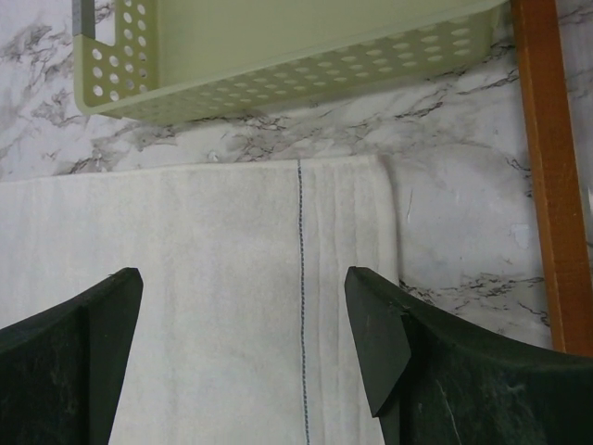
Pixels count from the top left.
[request] Which is further off, the surface at (300, 314) or the surface at (521, 336)? Tell me briefly.
[reply] The surface at (300, 314) is the farther one.
[request] Give me the range from the camera to the surface at (427, 128). Answer in cm. Tell me briefly.
[reply] I'd say 27.4cm.
[request] 17cm — is the surface at (67, 127) closer than that to the camera? (Y/N)
[reply] N
[request] Would the surface at (135, 353) be farther from the viewpoint than the surface at (254, 295)? (Y/N)
[reply] Y
[request] Tell me how far it is between the surface at (300, 314) and the surface at (67, 127). Answer in cm. Tell me briefly.
[reply] Looks like 33.0cm.
